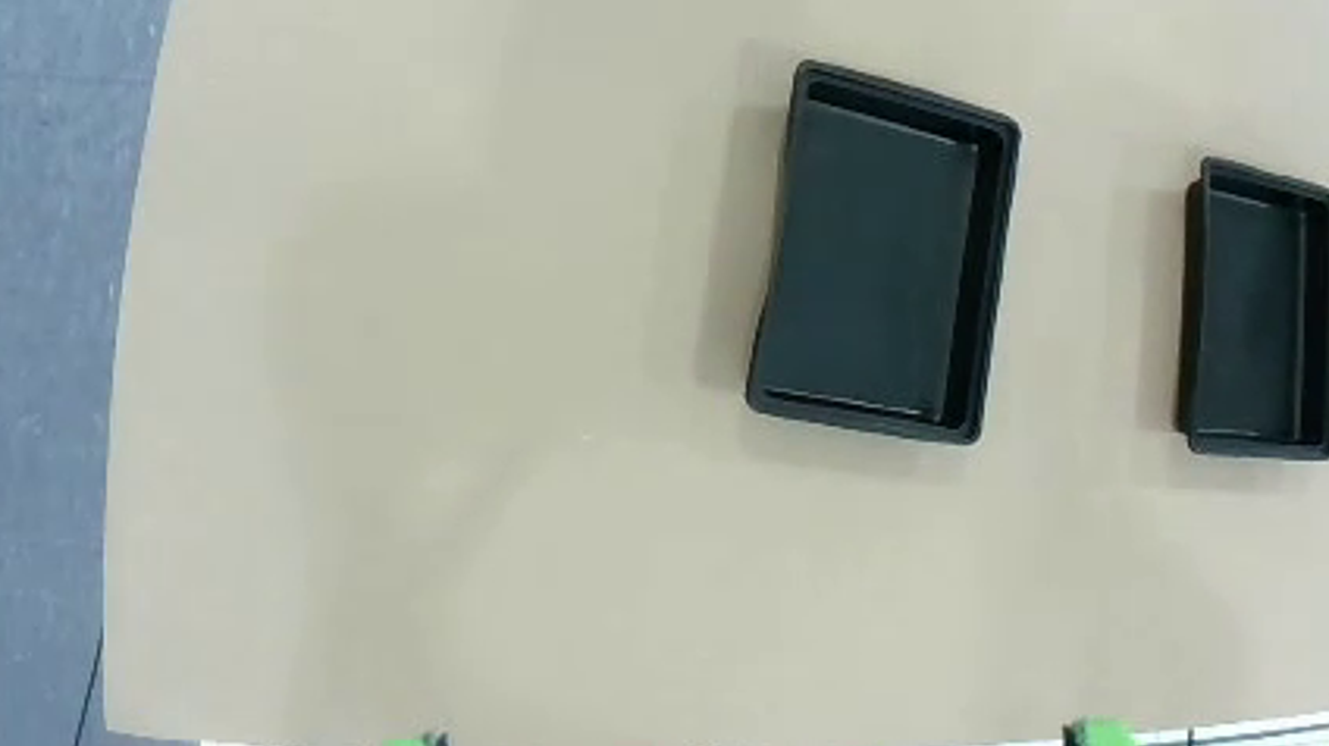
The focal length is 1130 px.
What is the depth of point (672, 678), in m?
0.594
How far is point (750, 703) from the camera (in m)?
0.609
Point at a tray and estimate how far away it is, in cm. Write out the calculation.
Location: (894, 170)
Edges: (779, 237), (999, 272)
Apparent size = √((999 − 779)² + (272 − 237)²) = 223 px
Physical size ≈ 12.6 cm
Distance from the camera = focal length × physical size ÷ apparent size = 1130 × 12.6 ÷ 223 = 63.8 cm
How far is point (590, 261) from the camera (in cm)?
57.3
